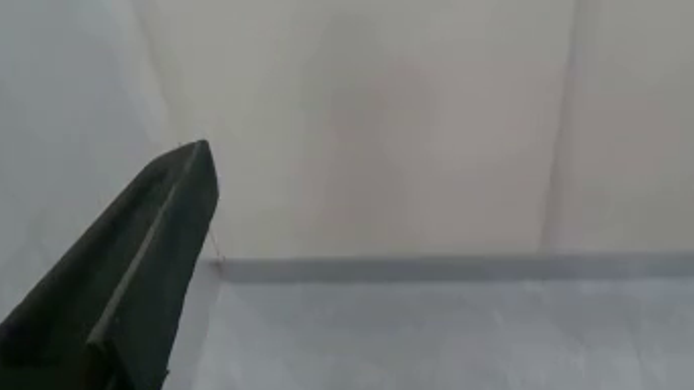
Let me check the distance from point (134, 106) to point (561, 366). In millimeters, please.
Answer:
roughly 576 mm
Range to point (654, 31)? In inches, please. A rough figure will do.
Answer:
roughly 23 in
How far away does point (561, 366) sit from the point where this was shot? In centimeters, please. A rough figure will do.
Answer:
roughly 82 cm
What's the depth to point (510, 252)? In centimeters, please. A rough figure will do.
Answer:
roughly 81 cm
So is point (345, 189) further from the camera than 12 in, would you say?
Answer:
yes
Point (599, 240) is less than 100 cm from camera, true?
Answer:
yes
